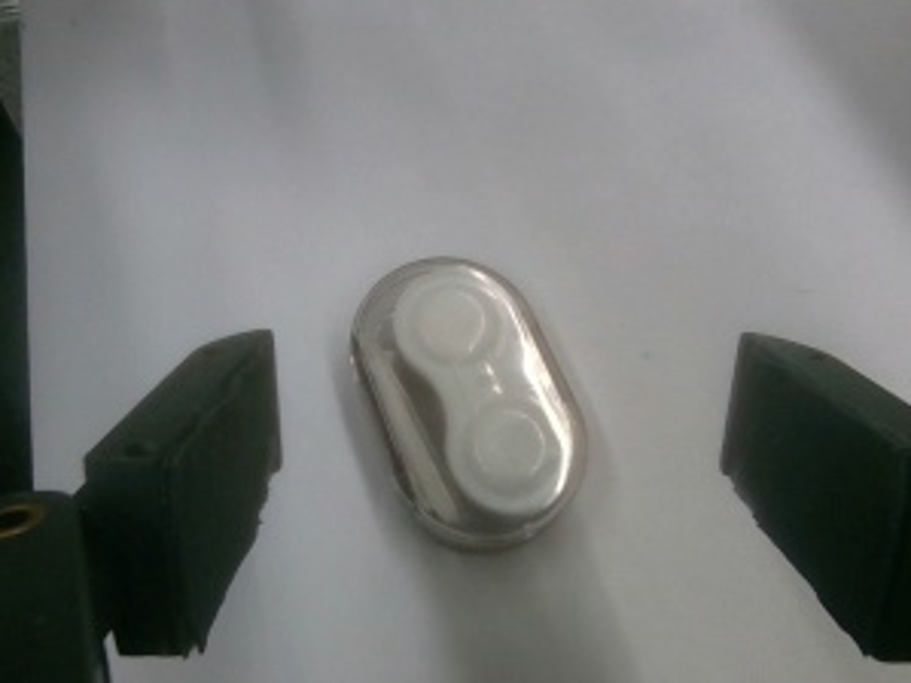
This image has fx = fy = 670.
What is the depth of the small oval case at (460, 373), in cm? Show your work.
Real span ≈ 6.7 cm
Opposite edges: (417, 260), (523, 536)
Apparent span = √((523 − 417)² + (536 − 260)²) = 296 px
Depth = focal length × real span ÷ apparent span = 670 × 6.7 ÷ 296 = 15.2 cm
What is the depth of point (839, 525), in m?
0.075
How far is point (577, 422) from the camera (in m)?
0.150
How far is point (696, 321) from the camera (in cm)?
16.6
